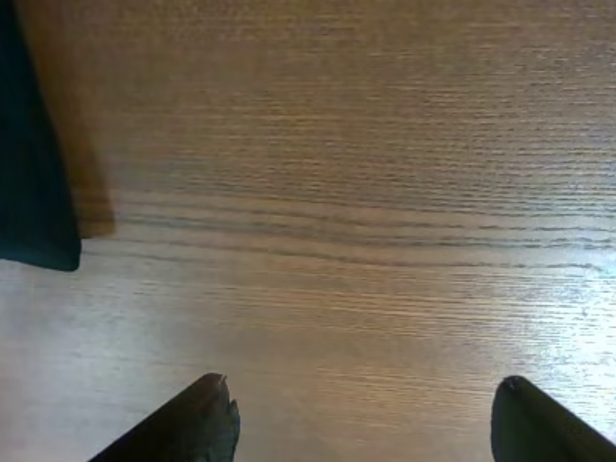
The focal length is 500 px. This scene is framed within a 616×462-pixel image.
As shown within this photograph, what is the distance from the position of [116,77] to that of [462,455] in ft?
0.854

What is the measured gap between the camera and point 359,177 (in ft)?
0.712

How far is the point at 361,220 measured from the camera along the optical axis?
0.226 meters

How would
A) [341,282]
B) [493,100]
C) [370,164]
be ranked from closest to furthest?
[493,100] → [370,164] → [341,282]

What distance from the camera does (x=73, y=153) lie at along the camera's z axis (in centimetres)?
24.5

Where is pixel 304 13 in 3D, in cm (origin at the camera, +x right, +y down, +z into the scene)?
(-0.1, -8.5, 19.3)

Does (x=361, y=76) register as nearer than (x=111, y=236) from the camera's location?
Yes

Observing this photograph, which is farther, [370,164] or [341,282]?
[341,282]

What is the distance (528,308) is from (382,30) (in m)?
0.142

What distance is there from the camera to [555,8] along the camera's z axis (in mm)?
171

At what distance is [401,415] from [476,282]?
9.3cm

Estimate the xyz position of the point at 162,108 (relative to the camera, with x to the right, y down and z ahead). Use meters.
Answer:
(-0.063, -0.054, 0.224)

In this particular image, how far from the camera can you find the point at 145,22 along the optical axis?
0.209 m

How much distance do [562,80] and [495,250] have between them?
77mm

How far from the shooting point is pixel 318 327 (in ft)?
0.843

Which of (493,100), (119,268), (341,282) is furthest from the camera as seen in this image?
(119,268)

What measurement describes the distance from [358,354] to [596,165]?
5.74 inches

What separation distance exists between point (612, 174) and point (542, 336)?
0.085 meters

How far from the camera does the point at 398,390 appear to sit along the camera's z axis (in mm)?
264

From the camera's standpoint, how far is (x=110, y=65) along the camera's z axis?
221 millimetres

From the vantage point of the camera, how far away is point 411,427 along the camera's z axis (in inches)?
10.77

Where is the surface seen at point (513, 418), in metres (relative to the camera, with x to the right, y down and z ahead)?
(0.034, 0.031, 0.081)

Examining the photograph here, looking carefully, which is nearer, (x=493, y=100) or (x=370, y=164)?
(x=493, y=100)
